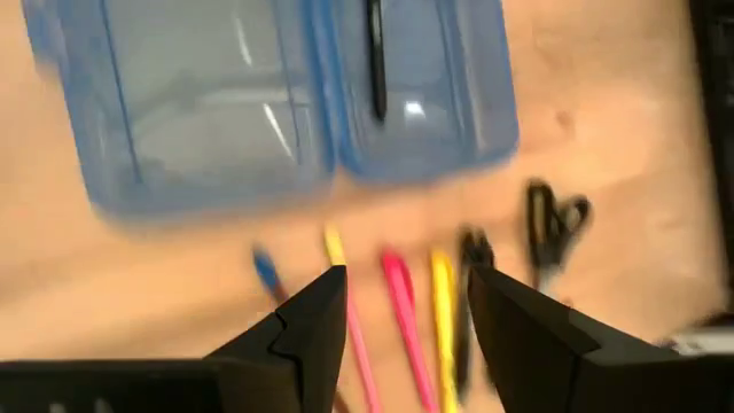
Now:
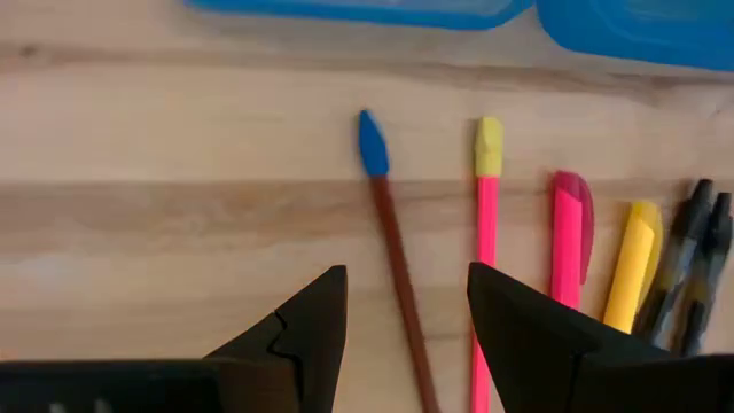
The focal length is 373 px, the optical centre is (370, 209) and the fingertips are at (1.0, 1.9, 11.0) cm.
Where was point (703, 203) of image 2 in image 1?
[471, 243]
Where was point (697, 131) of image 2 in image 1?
[456, 200]
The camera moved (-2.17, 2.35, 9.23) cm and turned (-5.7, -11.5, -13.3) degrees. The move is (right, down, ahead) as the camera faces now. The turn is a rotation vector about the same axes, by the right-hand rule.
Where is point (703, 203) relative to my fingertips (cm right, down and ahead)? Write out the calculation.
In image 1: (471, 243)
Lens distortion: small
Without the rotation = (471, 243) rotated by (5.7, 11.5, 13.3) degrees = (548, 240)
Disparity in x = 548 - 703 = -155 px
Pixels from centre = 548 - 370 = 178 px
Depth = (focal length · move right - pixels from centre · move ahead) / disparity = (373 · (-2.17) - 178 · 9.23) / (-155) = (-809.41 - 1642.94) / (-155) = -2452.35 / (-155) = 15.8 cm
Right of the camera ≈ 14.3 cm
Down from the camera ≈ -0.3 cm
Offset = (right, down, depth) - fingertips = (14.3, -0.3, 15.8) - (1.0, 1.9, 11.0) = (13.3, -2.2, 4.8) cm
Is that point where the fingertips would close? no
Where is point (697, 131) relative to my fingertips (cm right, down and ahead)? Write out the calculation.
In image 1: (456, 200)
Lens distortion: small
Without the rotation = (456, 200) rotated by (5.7, 11.5, 13.3) degrees = (544, 192)
Disparity in x = 544 - 697 = -153 px
Pixels from centre = 544 - 370 = 174 px
Depth = (focal length · move right - pixels from centre · move ahead) / disparity = (373 · (-2.17) - 174 · 9.23) / (-153) = (-809.41 - 1606.02) / (-153) = -2415.43 / (-153) = 15.8 cm
Right of the camera ≈ 14.1 cm
Down from the camera ≈ -3.4 cm
Offset = (right, down, depth) - fingertips = (14.1, -3.4, 15.8) - (1.0, 1.9, 11.0) = (13.1, -5.3, 4.8) cm
Is that point where the fingertips would close? no
